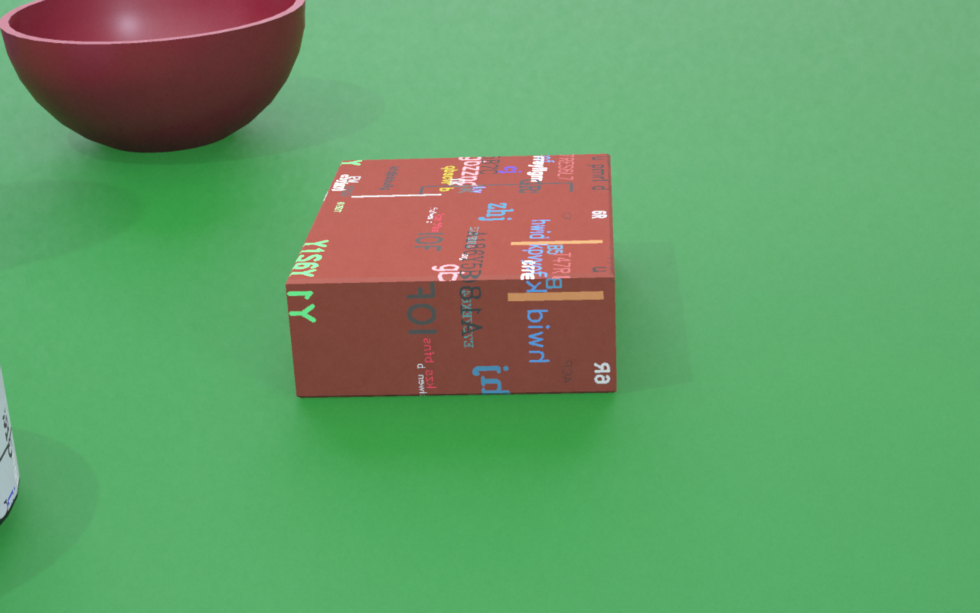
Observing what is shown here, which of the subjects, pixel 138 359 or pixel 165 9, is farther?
pixel 165 9

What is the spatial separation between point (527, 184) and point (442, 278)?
6.4 cm

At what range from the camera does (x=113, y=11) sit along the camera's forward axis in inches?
23.49

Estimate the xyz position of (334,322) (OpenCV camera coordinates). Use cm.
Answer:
(-3.4, 0.4, 36.2)

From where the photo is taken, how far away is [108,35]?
59.6 cm

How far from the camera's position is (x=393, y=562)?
30.4 centimetres

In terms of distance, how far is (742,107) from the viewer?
57.1 cm

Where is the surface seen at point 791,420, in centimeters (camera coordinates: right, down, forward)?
(6.3, 2.4, 35.0)

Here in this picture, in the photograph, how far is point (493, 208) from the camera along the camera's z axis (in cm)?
39.7

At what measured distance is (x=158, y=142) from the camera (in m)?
0.54

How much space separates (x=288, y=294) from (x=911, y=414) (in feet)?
0.44

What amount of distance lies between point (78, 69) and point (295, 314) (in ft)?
0.63

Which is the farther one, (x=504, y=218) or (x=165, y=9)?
(x=165, y=9)

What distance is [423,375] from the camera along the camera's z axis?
1.200ft

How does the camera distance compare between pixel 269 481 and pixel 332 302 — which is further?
pixel 332 302

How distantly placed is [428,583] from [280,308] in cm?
13.9

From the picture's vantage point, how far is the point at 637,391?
1.200 ft

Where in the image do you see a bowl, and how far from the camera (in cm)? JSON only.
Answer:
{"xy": [154, 73], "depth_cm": 51.5}
